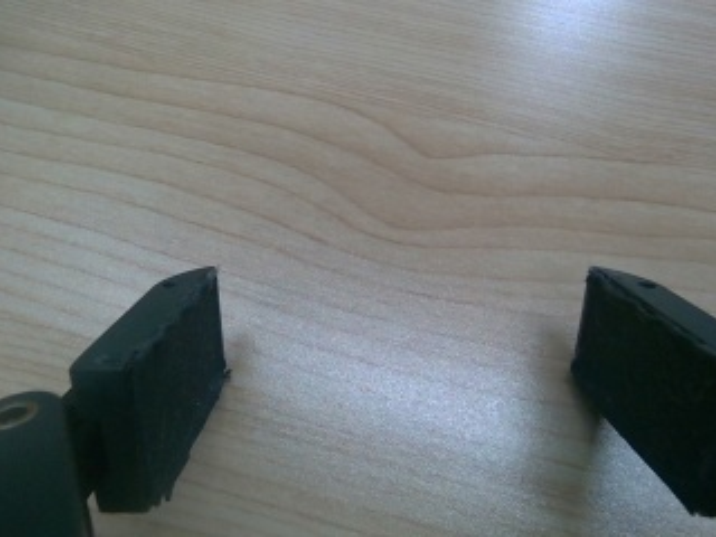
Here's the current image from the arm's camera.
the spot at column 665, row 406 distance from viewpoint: 0.07 m
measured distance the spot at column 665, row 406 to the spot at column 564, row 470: 0.03 m
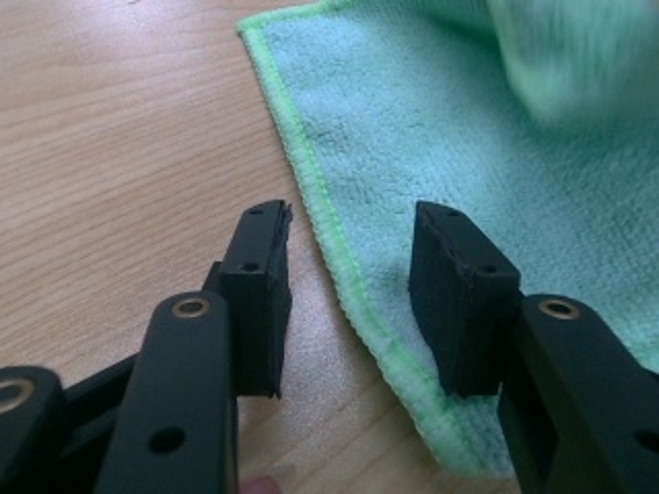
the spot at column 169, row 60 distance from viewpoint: 0.15 m
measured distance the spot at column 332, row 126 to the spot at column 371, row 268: 0.05 m
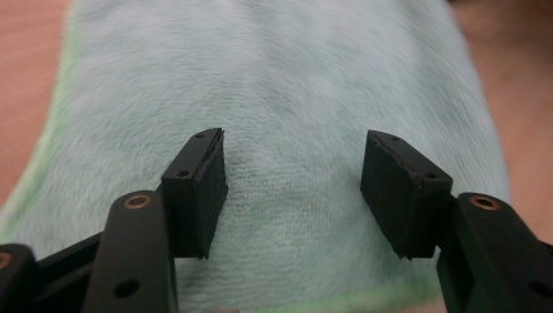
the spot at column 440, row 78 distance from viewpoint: 0.15 m
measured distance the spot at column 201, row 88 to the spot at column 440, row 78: 0.12 m
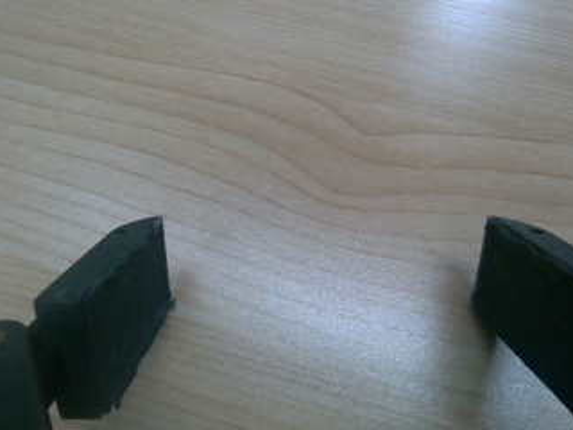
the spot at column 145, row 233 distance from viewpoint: 0.08 m
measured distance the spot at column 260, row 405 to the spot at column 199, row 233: 0.05 m
